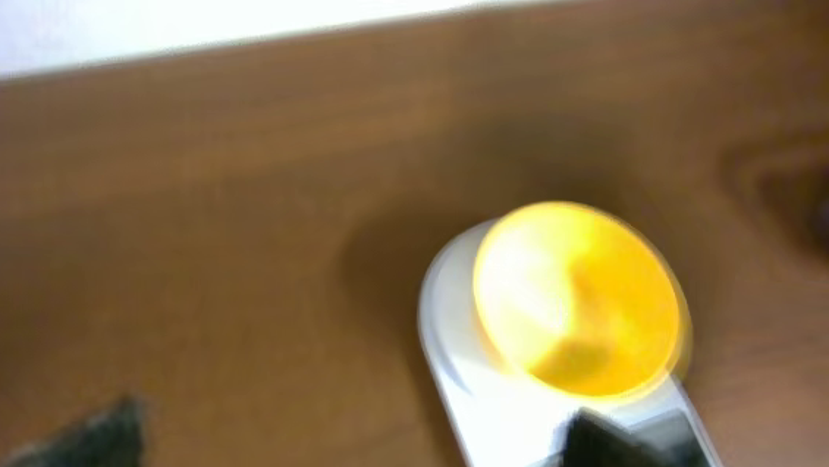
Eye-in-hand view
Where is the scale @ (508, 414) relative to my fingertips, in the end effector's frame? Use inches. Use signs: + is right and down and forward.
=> [+3.6, +5.5, +5.9]
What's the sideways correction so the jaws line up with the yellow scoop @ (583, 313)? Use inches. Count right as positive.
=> +5.8
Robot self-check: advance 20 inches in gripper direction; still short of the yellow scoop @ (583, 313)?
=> no
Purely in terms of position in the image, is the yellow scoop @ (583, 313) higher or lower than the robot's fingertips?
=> higher
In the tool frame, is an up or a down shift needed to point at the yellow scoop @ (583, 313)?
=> down
